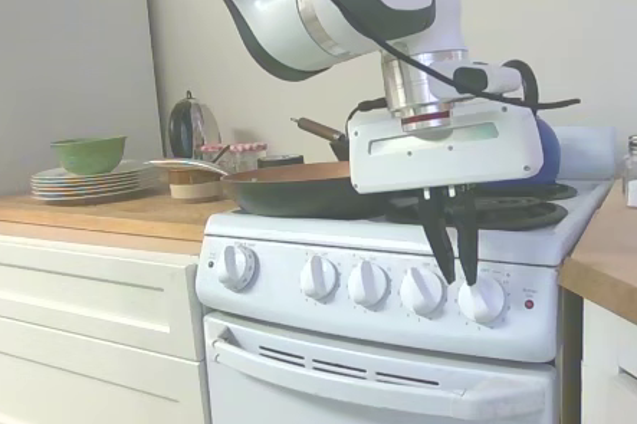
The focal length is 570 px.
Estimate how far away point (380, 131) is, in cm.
57.7
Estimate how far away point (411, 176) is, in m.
0.563
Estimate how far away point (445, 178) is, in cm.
54.5
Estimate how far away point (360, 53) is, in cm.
48.3
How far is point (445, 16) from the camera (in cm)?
52.2
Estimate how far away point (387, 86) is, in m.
0.544
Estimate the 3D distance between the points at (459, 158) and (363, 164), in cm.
11.0
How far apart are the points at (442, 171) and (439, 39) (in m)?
0.124
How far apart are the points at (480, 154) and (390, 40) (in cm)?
13.5
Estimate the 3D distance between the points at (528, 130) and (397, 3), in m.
0.159
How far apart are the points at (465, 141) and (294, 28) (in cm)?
18.4
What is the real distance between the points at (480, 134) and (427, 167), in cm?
6.3
